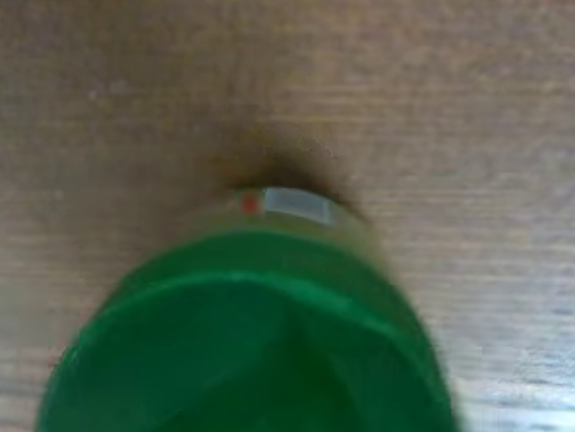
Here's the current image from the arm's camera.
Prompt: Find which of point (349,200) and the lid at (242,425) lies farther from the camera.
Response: Point (349,200)

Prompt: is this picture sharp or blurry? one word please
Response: blurry

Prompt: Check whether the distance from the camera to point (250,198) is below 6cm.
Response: No

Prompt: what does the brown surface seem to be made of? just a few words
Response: wood, or something wood-look

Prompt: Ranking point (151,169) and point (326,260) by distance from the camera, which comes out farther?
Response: Point (151,169)

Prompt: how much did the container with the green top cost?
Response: i can't tell its price from a photo.

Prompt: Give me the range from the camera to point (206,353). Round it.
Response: Approx. 9cm

